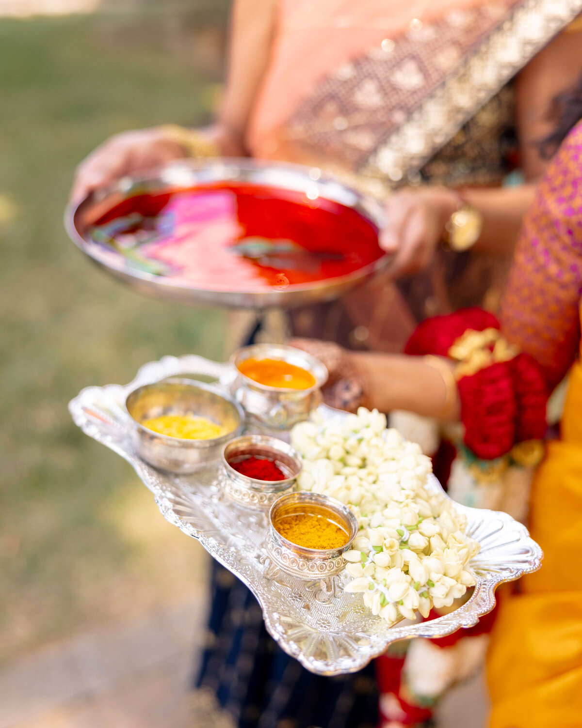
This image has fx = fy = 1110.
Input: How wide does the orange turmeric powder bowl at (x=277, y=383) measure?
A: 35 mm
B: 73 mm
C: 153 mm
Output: B
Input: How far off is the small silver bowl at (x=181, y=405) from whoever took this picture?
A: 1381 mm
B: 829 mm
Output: B
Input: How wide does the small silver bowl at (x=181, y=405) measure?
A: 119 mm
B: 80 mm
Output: B
